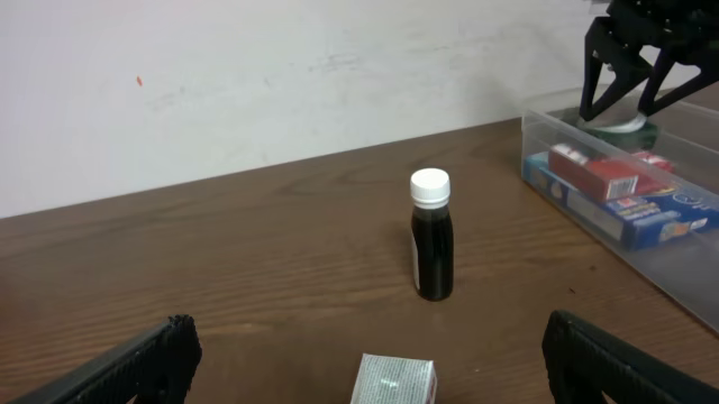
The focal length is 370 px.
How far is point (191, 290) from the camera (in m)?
0.376
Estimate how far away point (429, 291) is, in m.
0.317
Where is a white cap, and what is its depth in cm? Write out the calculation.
Pixel: (430, 178)
Edge pixels: (430, 168), (430, 208)
Size in the image = 208 - 168 = 40 px
Physical size ≈ 3.1 cm
Depth = focal length × physical size / size in the image = 370 × 3.1 / 40 = 28.7 cm
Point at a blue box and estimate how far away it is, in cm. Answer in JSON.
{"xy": [643, 220], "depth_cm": 29.7}
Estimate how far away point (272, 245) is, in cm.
42.4
